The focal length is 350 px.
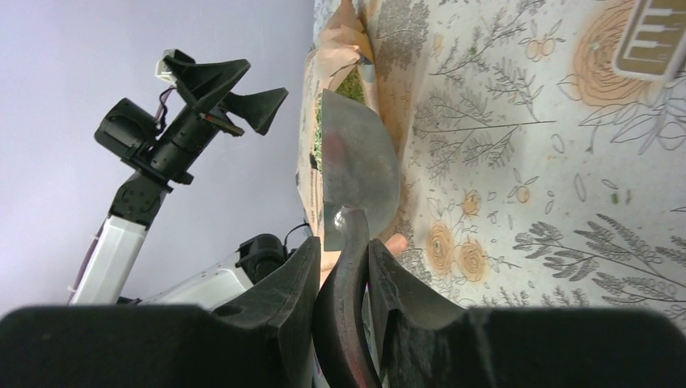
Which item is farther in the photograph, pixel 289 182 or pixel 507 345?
pixel 289 182

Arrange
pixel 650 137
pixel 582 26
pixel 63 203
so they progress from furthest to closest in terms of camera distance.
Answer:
1. pixel 63 203
2. pixel 582 26
3. pixel 650 137

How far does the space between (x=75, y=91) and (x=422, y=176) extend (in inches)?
31.70

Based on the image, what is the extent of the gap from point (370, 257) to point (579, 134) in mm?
116

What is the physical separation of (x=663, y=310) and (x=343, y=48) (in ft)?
0.970

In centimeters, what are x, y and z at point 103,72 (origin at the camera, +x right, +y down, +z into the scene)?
(-52.1, -27.0, 74.3)

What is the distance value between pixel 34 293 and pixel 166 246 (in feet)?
1.012

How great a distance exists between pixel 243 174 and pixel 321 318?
80.0cm

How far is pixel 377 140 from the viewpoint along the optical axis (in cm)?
18.2

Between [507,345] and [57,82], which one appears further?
[57,82]

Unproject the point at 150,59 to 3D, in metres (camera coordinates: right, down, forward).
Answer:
(-0.429, -0.304, 0.760)

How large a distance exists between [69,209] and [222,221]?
1.092ft

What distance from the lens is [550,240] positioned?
174mm

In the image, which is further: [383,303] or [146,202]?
[146,202]

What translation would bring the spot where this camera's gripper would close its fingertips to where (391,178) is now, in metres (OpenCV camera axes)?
(0.024, -0.028, 0.031)

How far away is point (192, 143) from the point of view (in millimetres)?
491

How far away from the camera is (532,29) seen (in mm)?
184

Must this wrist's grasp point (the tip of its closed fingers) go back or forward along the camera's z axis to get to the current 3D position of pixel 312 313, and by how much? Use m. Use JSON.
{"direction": "back", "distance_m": 0.040}

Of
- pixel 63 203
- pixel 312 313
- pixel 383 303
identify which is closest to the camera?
pixel 383 303

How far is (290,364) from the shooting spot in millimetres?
72

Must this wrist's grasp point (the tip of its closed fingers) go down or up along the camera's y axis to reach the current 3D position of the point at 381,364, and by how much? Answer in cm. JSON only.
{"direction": "down", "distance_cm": 2.5}

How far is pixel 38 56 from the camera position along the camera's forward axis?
0.709 m

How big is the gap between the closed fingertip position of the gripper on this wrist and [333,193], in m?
0.024

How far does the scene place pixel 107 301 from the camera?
0.533 meters

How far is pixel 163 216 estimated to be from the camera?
0.839 meters

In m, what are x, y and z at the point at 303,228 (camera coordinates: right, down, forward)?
(-0.114, 0.081, 0.939)

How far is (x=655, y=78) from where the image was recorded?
4.89 inches
